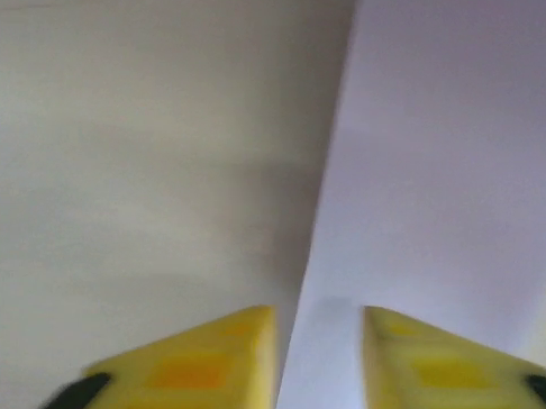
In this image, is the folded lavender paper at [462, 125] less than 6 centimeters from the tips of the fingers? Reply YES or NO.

NO

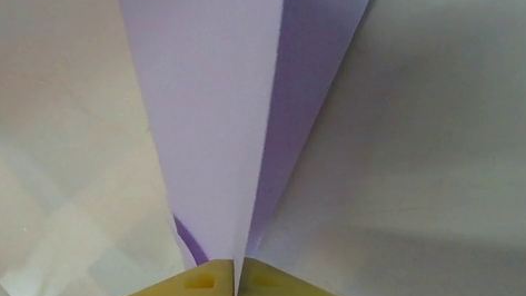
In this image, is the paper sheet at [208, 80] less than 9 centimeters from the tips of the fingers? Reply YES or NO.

YES

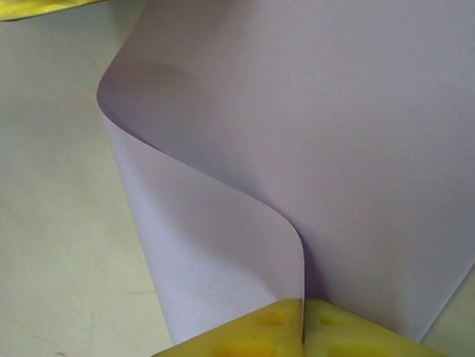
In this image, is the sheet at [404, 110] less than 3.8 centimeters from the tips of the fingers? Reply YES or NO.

NO

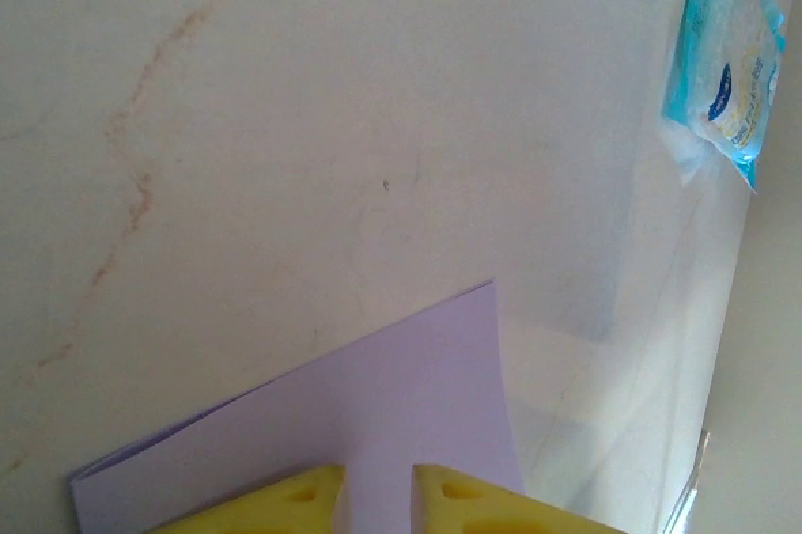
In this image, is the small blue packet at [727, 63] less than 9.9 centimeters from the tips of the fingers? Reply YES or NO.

NO

